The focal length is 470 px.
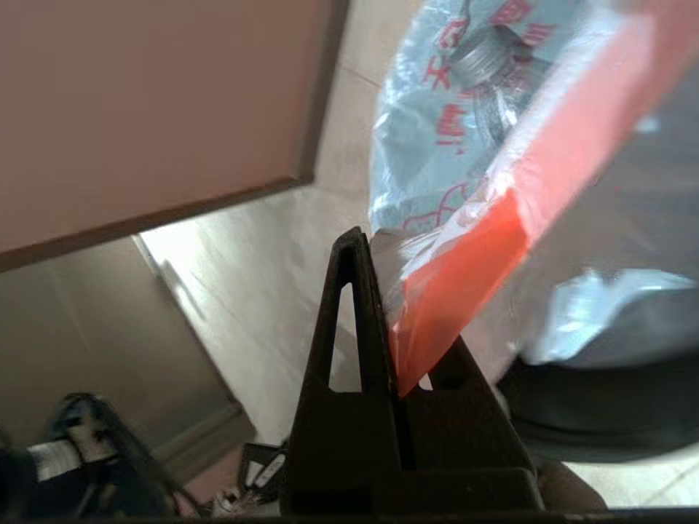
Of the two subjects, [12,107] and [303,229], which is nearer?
[12,107]

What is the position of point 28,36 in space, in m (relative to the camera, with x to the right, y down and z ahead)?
(-0.271, -0.190, 0.386)

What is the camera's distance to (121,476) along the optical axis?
47.0 cm

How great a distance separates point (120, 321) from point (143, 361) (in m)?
0.11

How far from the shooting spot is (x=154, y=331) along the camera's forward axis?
1.12 meters

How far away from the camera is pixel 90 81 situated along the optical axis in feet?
1.45

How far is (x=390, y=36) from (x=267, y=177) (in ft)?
0.84

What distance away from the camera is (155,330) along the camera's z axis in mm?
1124

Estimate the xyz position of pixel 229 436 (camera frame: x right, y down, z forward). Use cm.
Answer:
(-27.4, 39.7, 106.5)

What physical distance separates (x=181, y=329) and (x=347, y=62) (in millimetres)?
792

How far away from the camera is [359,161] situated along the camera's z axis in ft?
2.27

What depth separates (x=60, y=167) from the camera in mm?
466

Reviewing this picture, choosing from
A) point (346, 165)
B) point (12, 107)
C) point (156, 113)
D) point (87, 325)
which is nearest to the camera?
point (12, 107)

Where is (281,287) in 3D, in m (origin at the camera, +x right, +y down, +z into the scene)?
(-0.131, 0.049, 0.898)

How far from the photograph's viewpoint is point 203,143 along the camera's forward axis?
58.0 centimetres

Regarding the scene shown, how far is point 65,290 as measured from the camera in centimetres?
106.2

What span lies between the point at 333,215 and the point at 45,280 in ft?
2.43

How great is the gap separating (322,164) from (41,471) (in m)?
0.53

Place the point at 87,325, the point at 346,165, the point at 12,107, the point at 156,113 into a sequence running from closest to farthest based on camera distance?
the point at 12,107
the point at 156,113
the point at 346,165
the point at 87,325

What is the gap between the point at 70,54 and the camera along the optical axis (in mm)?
417

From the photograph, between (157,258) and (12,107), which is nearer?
(12,107)

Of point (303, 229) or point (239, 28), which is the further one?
point (303, 229)

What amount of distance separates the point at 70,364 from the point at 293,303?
1.711 feet
